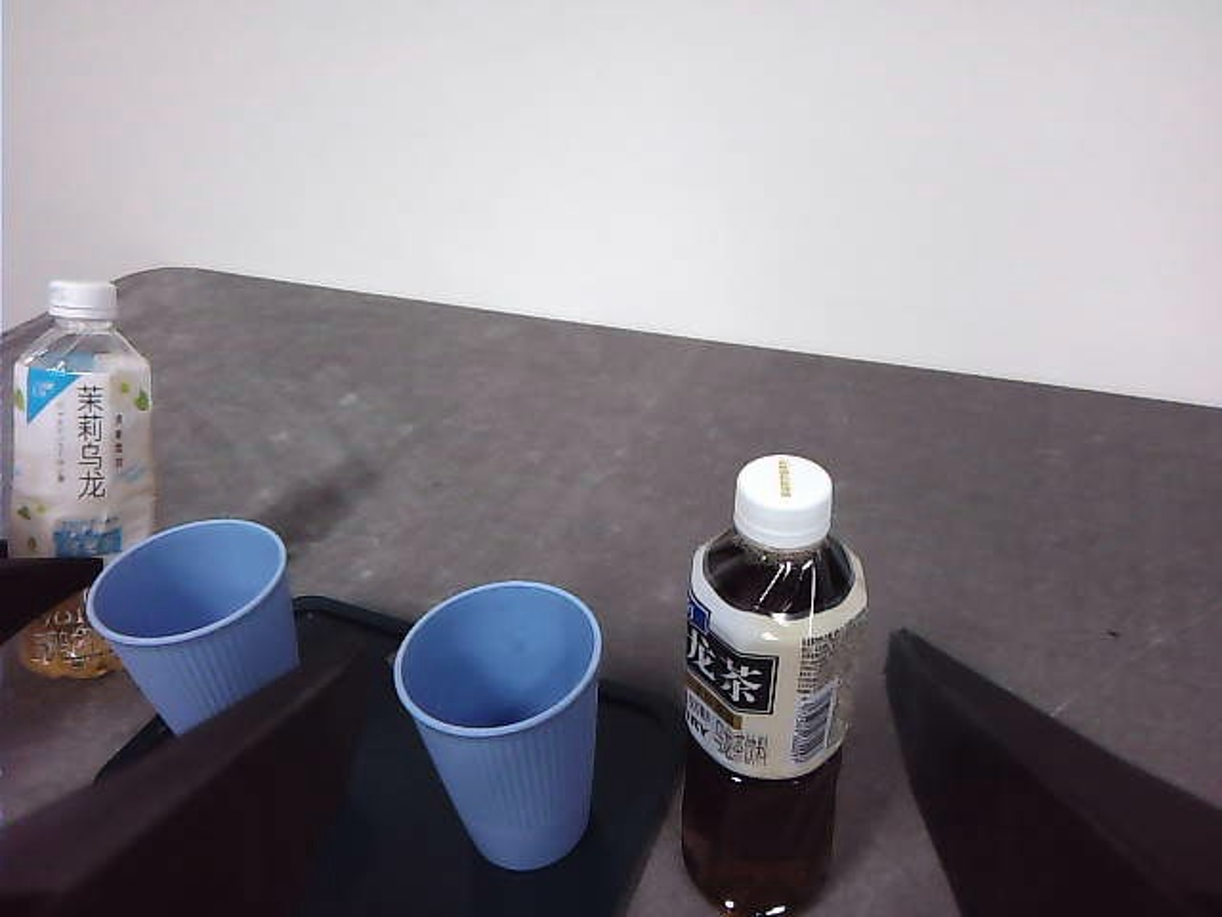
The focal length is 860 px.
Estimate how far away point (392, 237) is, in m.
0.862
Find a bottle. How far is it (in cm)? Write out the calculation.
Location: (778, 587)
Edges: (687, 676), (850, 695)
Size in the image = sqrt((850 - 687)**2 + (695 - 676)**2) = 164 px
Real size ~ 5.6 cm
Depth = focal length * real size / size in the image = 860 * 5.6 / 164 = 29.4 cm
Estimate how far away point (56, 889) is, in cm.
6.7
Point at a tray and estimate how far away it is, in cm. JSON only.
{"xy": [396, 854], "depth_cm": 39.1}
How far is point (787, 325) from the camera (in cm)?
76.5
